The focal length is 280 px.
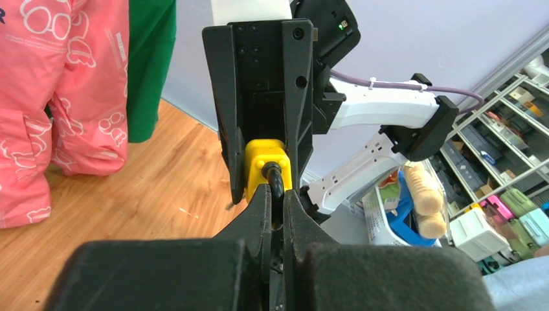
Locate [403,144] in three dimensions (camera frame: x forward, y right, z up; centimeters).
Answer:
(48.1, 21.4, 2.4)

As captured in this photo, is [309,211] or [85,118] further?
[309,211]

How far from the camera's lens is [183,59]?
770 millimetres

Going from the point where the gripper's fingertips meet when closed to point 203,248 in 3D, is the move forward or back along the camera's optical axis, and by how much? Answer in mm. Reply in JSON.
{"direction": "back", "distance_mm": 115}

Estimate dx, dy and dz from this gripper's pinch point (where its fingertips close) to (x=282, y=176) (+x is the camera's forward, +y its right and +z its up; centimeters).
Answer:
(1.6, 0.3, 0.8)

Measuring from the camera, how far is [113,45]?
0.307m

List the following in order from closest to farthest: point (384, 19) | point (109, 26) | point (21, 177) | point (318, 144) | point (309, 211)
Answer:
point (109, 26), point (21, 177), point (309, 211), point (384, 19), point (318, 144)

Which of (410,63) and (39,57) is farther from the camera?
(410,63)

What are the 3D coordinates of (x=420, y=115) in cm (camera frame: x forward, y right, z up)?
(42.4, 21.5, 6.6)

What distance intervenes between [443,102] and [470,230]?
3.409 metres

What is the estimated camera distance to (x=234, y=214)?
63.6 centimetres

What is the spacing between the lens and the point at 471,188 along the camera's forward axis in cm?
387.0

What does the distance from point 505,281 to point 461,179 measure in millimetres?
3475

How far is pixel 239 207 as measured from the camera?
65.0cm

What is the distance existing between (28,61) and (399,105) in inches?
17.16

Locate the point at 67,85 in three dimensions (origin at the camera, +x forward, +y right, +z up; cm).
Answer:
(31.9, -24.5, 8.4)

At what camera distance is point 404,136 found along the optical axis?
1.563 feet

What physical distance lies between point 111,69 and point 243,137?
0.228m

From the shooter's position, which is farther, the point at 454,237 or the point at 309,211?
the point at 454,237

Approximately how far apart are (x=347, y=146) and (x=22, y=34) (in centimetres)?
77.3

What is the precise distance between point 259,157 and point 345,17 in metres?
0.182

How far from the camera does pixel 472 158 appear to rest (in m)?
4.205

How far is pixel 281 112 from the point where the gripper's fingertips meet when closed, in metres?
0.097

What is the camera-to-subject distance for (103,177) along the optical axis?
51.2 centimetres

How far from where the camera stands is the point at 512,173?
3597 mm

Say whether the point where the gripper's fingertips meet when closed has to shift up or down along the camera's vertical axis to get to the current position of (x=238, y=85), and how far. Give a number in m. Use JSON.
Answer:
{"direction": "up", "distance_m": 0.073}

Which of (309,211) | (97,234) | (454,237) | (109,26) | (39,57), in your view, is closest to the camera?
(39,57)
